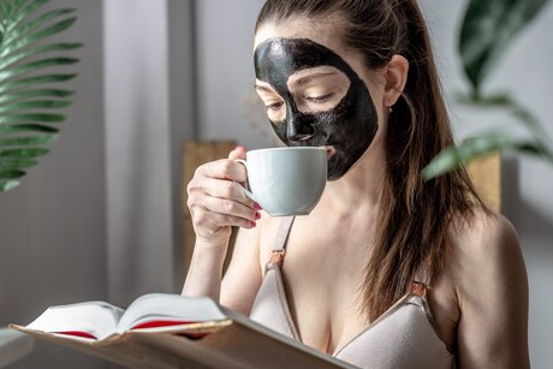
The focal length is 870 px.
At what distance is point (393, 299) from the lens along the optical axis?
126 cm

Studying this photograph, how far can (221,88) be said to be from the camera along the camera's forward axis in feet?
8.54

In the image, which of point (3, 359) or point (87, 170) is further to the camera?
point (87, 170)

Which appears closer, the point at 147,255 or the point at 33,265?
the point at 33,265

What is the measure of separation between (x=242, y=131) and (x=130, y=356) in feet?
5.86

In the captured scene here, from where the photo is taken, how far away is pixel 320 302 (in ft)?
4.35

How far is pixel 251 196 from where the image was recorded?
1117 mm

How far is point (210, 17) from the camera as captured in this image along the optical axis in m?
2.60

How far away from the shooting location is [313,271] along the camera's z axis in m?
1.36

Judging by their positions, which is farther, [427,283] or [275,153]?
[427,283]

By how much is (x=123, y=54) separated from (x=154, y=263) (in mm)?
584

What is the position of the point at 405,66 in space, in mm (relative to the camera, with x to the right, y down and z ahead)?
(193, -176, 1299)

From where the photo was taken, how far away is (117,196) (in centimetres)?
239

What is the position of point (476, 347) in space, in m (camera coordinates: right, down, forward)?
(0.28, 0.23, 1.21)

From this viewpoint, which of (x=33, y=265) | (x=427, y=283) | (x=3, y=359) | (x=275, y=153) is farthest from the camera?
(x=33, y=265)

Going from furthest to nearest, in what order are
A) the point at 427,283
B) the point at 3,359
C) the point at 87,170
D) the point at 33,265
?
1. the point at 87,170
2. the point at 33,265
3. the point at 3,359
4. the point at 427,283

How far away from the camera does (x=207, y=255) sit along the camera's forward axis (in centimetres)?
126

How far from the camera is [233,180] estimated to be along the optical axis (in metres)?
1.15

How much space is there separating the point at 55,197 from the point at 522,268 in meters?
1.17

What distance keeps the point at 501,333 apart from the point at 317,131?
378 millimetres

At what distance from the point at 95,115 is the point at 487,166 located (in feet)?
3.45

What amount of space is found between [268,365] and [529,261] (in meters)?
1.87

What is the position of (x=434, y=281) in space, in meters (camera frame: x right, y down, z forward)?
(0.23, 0.14, 1.26)
